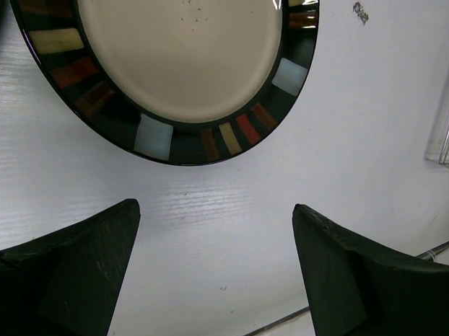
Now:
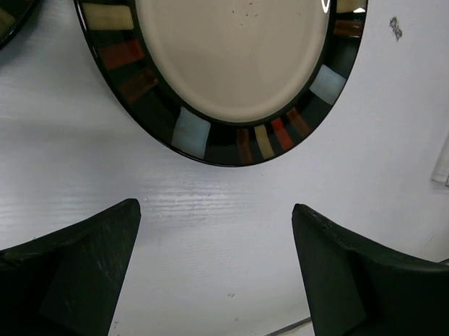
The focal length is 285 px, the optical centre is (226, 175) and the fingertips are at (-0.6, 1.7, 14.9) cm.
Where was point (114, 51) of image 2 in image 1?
[66, 71]
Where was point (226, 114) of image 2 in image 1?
[188, 115]
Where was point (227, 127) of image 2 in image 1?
[189, 128]
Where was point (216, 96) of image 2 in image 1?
[175, 99]
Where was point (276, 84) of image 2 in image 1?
[237, 82]
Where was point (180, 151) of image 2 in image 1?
[144, 156]
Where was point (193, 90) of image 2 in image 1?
[151, 97]
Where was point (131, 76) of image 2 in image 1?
[86, 91]
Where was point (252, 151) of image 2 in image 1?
[218, 149]
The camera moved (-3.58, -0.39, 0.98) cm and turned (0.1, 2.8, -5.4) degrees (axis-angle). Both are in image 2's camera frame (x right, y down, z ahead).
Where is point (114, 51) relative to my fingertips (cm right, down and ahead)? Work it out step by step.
In image 1: (66, 71)
Lens distortion: small
Without the rotation = (66, 71) rotated by (-0.1, -2.8, 5.4) degrees = (58, 53)
Shift in x = 58 - 114 = -56 px
Pixels from centre = 58 - 226 = -168 px
Depth = (focal length * move right - pixels from centre * move ahead) / shift = (285 * (-3.58) - (-168) * 0.98) / (-56) = (-1020.3 - (-164.64)) / (-56) = -855.66 / (-56) = 15.3 cm
Right of the camera ≈ -6.1 cm
Down from the camera ≈ -6.8 cm
From the fingertips = (right, down, depth) - fingertips = (-6.1, -6.8, 15.3) - (-0.6, 1.7, 14.9) = (-5.5, -8.5, 0.4) cm
Between the fingers? no
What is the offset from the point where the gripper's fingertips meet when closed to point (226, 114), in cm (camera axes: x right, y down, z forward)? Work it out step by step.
In image 1: (188, 115)
Lens distortion: small
Without the rotation = (188, 115) rotated by (-0.1, -2.8, 5.4) degrees = (180, 111)
Shift in x = 180 - 226 = -46 px
Pixels from centre = 180 - 226 = -46 px
Depth = (focal length * move right - pixels from centre * move ahead) / shift = (285 * (-3.58) - (-46) * 0.98) / (-46) = (-1020.3 - (-45.08)) / (-46) = -975.22 / (-46) = 21.2 cm
Right of the camera = (x - centre x) * depth / focal length = (226 - 226) * 21.2 / 285 = 0.0 cm
Down from the camera = (y - centre y) * depth / focal length = (114 - 175) * 21.2 / 285 = -4.5 cm
From the fingertips = (right, down, depth) - fingertips = (0.0, -4.5, 21.2) - (-0.6, 1.7, 14.9) = (0.6, -6.2, 6.3) cm
Between the fingers? no
